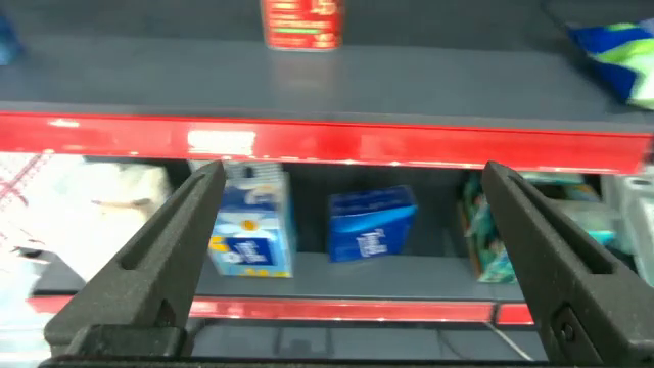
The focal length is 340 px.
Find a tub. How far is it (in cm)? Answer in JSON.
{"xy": [305, 24], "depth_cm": 36.4}
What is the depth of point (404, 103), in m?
0.320
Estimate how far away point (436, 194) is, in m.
0.778
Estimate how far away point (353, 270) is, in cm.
66.3
